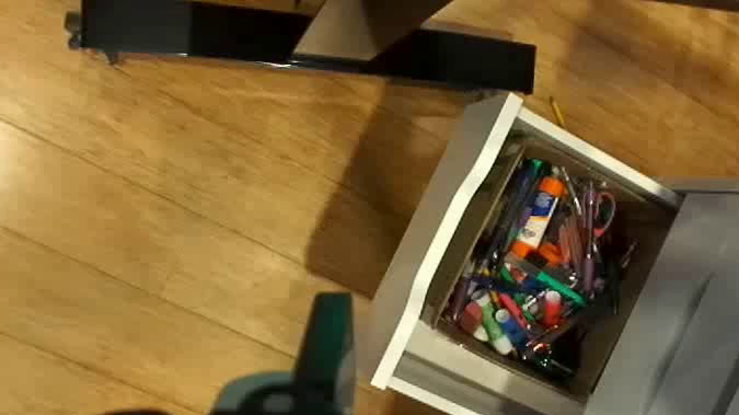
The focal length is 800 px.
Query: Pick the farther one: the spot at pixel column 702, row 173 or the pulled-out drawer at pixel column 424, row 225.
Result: the spot at pixel column 702, row 173
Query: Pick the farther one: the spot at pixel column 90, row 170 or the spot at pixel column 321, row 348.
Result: the spot at pixel column 90, row 170
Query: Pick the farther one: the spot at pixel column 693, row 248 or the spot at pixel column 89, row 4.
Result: the spot at pixel column 89, row 4
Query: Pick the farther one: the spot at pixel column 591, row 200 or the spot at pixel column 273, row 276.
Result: the spot at pixel column 273, row 276
